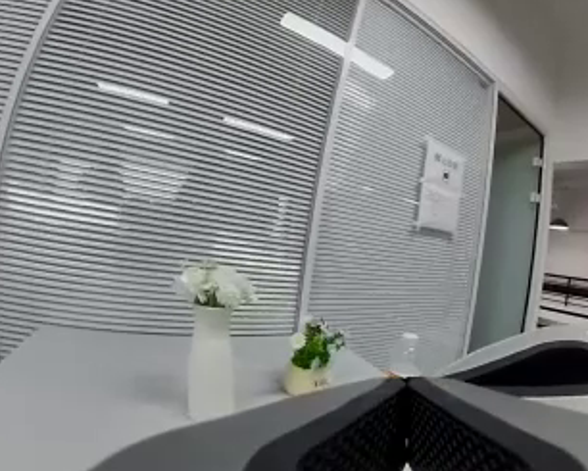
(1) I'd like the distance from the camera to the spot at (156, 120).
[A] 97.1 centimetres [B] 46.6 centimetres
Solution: A
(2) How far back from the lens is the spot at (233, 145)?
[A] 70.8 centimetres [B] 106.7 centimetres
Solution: B
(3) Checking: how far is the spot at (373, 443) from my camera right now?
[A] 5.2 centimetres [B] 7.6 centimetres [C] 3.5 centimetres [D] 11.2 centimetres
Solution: B
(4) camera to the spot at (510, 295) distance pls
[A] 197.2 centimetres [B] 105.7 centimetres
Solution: A
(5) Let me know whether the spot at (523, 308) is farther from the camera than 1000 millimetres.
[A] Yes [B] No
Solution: A
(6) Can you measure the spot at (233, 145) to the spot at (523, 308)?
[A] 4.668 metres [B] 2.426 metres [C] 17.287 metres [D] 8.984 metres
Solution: B
